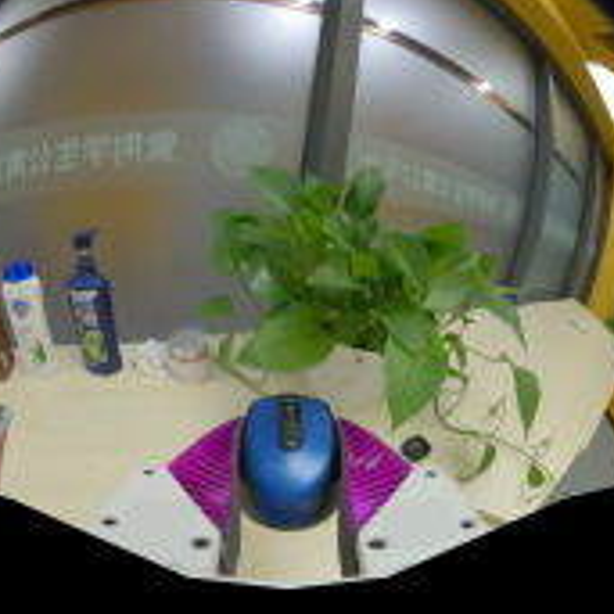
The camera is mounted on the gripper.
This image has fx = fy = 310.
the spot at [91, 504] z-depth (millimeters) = 242
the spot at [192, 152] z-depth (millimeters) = 520
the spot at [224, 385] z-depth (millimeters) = 493
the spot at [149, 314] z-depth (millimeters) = 625
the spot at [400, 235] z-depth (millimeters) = 313
